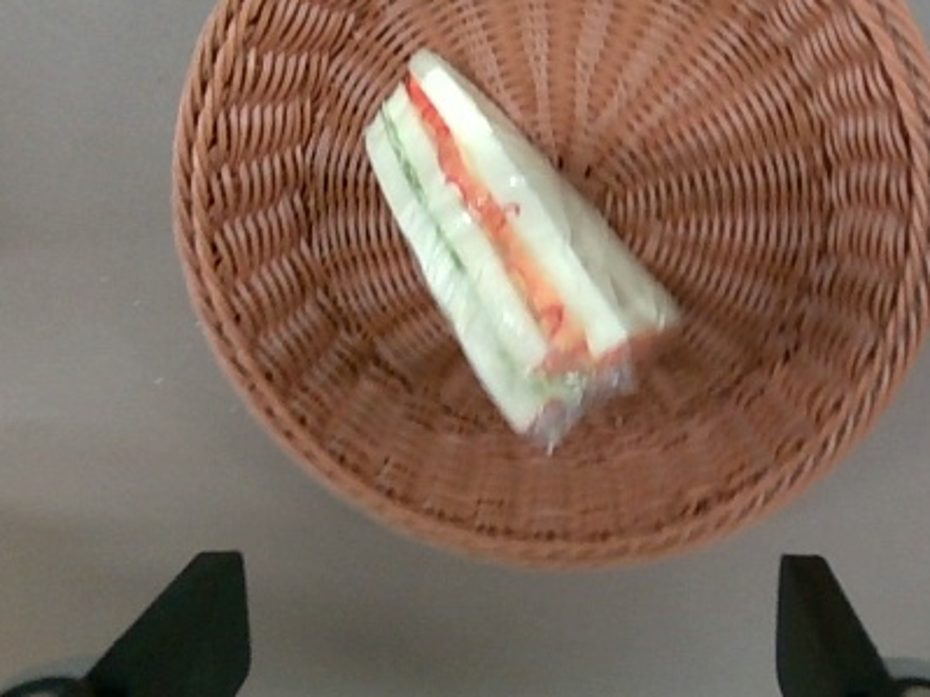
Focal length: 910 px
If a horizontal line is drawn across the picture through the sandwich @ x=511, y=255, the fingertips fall below it.
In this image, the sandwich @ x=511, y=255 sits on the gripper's left.
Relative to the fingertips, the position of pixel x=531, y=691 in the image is lower.
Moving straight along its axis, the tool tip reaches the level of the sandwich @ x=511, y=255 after 13.8 cm.
